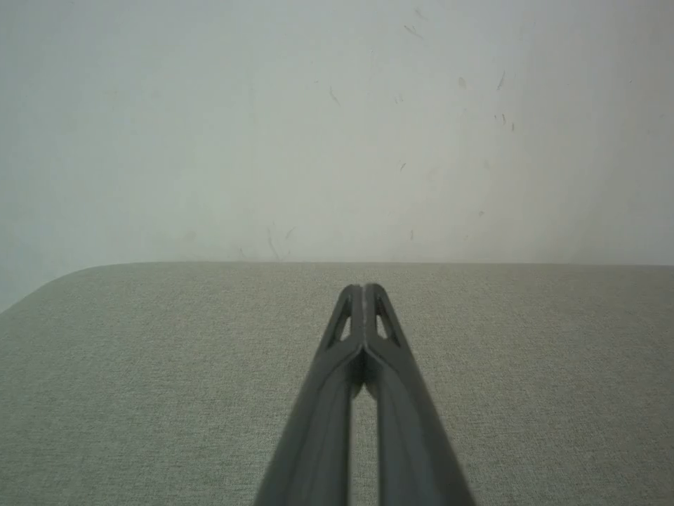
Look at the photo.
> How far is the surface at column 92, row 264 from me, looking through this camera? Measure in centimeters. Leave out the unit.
69.1
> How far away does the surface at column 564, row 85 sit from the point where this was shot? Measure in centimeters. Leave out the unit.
51.7
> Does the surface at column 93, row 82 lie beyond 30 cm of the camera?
Yes.
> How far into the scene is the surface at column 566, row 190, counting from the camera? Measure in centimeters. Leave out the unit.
59.6
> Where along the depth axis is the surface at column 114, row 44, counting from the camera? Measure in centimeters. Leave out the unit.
52.4
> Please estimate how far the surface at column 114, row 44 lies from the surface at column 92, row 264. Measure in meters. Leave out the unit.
0.388
